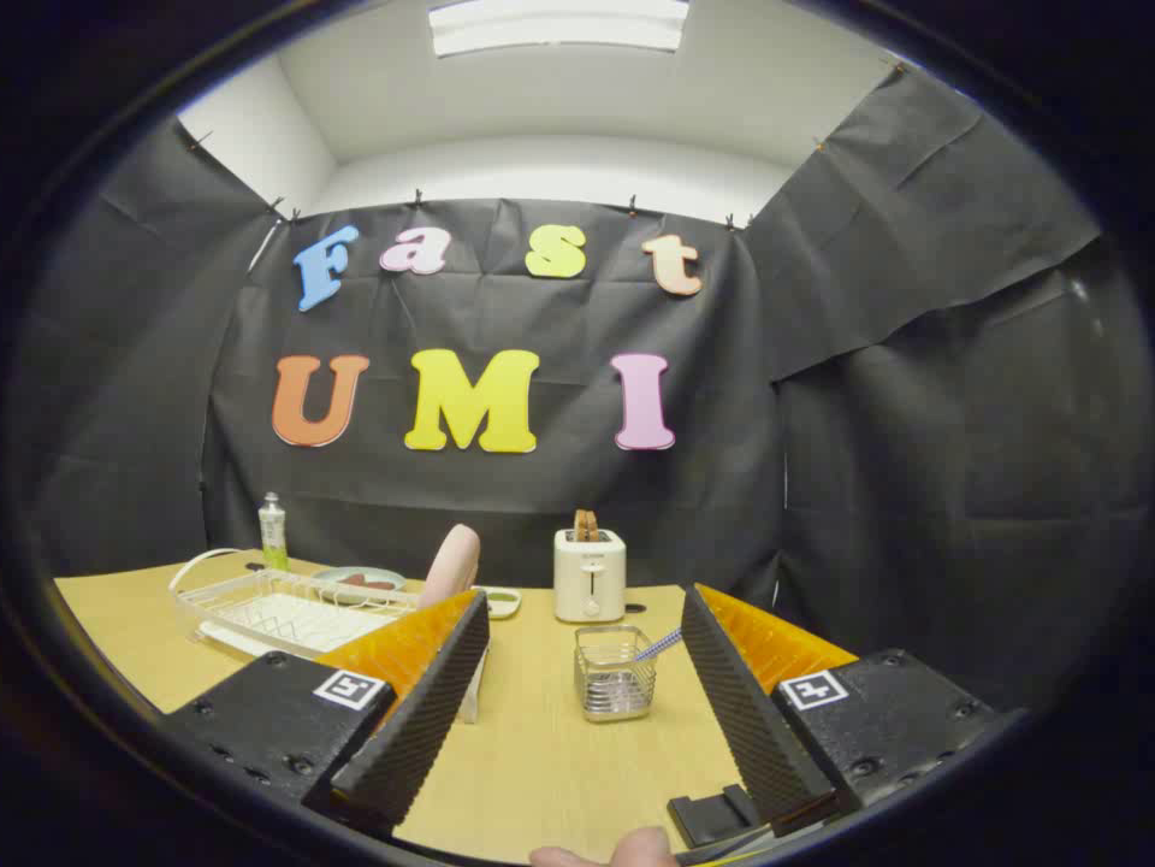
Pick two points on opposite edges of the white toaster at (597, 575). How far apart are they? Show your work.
True size: about 11.8 cm
Edge pixels: (554, 575), (625, 575)
Size in the image = 625 - 554 = 71 px
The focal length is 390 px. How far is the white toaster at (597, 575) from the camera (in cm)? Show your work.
Depth = focal length * true size / size in the image = 390 * 11.8 / 71 = 64.8 cm
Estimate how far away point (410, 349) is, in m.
0.944
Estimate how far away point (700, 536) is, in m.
1.009
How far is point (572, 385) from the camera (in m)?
1.010
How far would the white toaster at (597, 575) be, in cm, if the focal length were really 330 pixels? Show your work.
Depth = focal length * true size / size in the image = 330 * 11.8 / 71 = 54.8 cm
